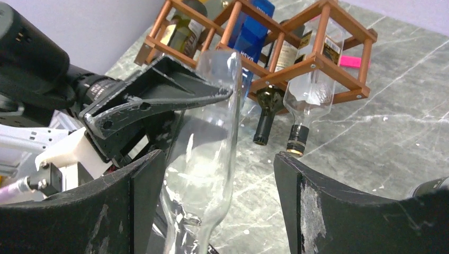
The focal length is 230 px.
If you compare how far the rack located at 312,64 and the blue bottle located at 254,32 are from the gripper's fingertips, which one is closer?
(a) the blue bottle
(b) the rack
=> b
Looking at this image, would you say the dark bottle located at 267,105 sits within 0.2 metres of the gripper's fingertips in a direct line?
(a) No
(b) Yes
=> a
